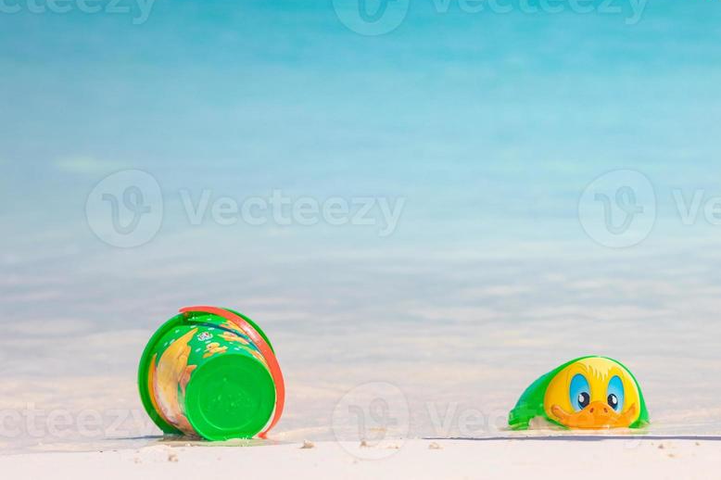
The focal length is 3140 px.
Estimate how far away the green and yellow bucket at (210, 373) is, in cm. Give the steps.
Endpoints: (136, 382), (285, 382)
Real span ≈ 23.5 cm
Span in pixels = 285 - 136 = 149 px
Depth = focal length × real span / span in pixels = 3140 × 23.5 / 149 = 495.2 cm
